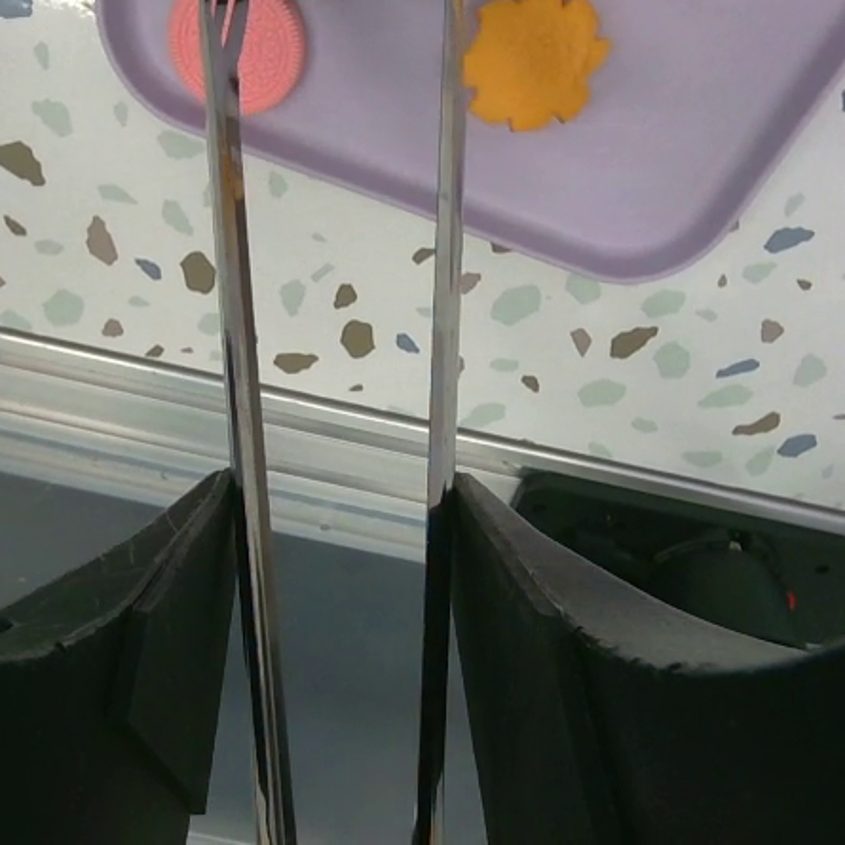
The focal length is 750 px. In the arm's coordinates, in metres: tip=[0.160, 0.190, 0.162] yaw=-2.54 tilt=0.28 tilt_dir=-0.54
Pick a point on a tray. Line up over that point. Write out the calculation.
Tray: at (733, 29)
Going straight down, the gripper lands at: (396, 202)
Gap right in the picture ≈ 0.101 m
Gap up in the picture ≈ 0.063 m
Picture right, in the arm's axes = (cos(yaw), sin(yaw)) = (cos(-2.54), sin(-2.54)) = (-0.824, -0.566)
Picture up, in the arm's axes = (-sin(yaw), cos(yaw)) = (0.566, -0.824)
Move = gap right * picture right + gap up * picture up = 0.101 * (-0.824, -0.566) + 0.063 * (0.566, -0.824) = (-0.048, -0.109) m
New position = tip + move = (0.160, 0.190) + (-0.048, -0.109) = (0.112, 0.081) m
Length of the move = sqrt((-0.048)^2 + (-0.109)^2) = 0.119 m
Lined up to begin with (within 0.02 m)? 0.119 >= 0.02, so no
